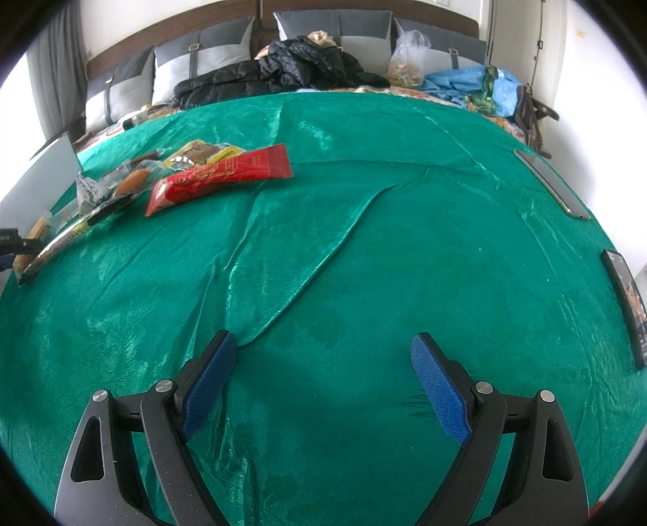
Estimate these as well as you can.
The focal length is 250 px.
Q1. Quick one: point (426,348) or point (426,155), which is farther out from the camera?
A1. Point (426,155)

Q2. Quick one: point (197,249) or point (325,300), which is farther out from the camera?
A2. Point (197,249)

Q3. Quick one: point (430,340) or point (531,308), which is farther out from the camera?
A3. Point (531,308)

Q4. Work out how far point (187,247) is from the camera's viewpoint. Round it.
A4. 16 cm

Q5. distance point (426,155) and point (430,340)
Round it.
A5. 22 cm

